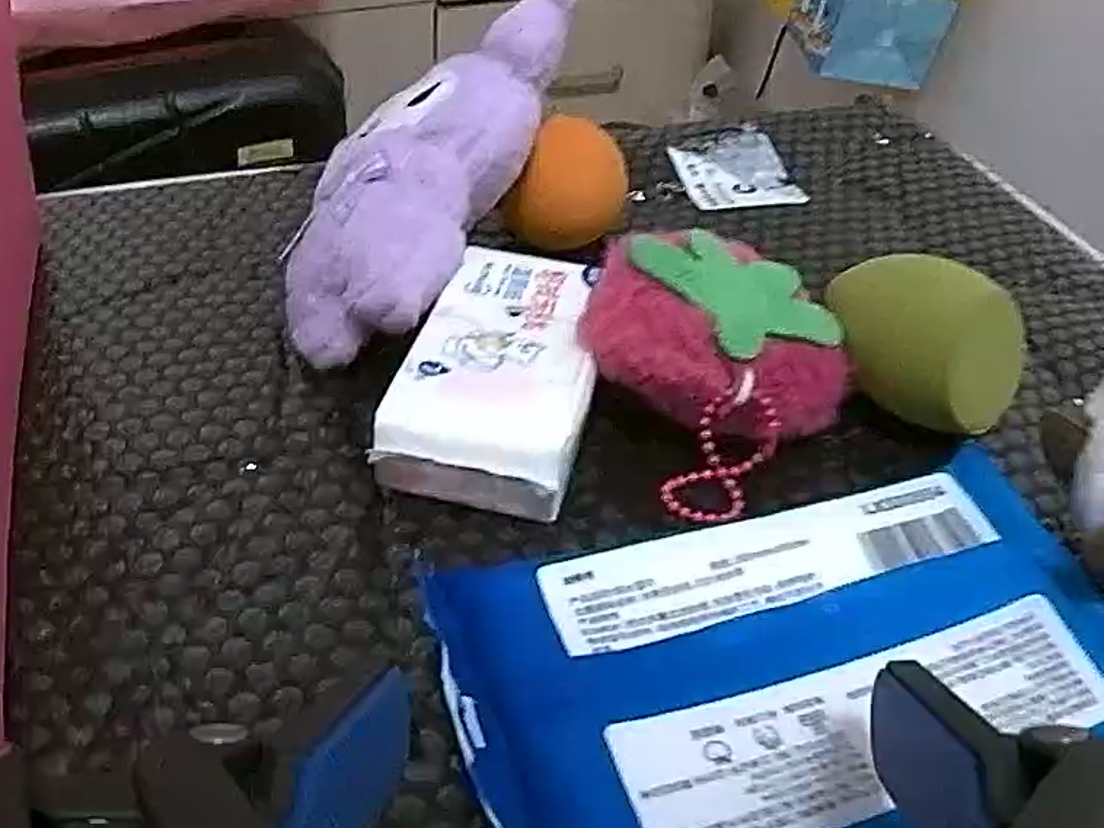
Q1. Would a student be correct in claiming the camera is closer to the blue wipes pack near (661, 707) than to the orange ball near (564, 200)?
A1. Yes.

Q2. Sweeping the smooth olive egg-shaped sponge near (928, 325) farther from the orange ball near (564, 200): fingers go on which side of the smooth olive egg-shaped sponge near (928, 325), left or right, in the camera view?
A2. Left.

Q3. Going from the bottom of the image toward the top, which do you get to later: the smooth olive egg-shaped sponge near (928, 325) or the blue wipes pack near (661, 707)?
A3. The smooth olive egg-shaped sponge.

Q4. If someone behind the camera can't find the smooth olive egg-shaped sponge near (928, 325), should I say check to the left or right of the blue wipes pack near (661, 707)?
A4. Right.

